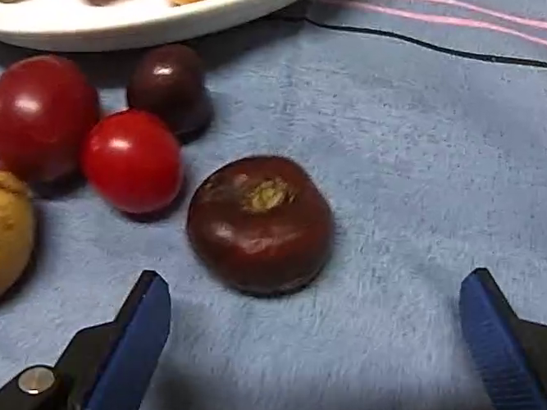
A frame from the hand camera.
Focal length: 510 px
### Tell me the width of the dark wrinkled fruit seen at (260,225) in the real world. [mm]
38 mm

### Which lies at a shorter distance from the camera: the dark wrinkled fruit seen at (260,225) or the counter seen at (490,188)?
the dark wrinkled fruit

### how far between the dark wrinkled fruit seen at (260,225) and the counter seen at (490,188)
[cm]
7.9 cm

